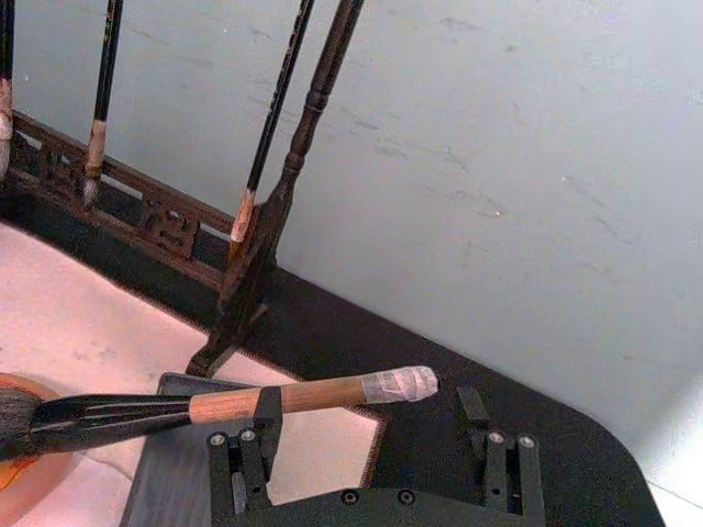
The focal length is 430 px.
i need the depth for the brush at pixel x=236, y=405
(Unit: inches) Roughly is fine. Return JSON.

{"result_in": 8}

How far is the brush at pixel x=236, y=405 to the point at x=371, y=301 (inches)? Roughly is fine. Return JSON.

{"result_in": 12}

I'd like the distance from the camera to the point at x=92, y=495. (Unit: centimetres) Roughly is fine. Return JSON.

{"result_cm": 22}

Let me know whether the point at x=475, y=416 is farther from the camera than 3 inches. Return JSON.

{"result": true}

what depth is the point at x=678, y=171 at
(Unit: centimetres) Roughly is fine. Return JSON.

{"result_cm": 36}

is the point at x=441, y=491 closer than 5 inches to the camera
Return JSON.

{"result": false}

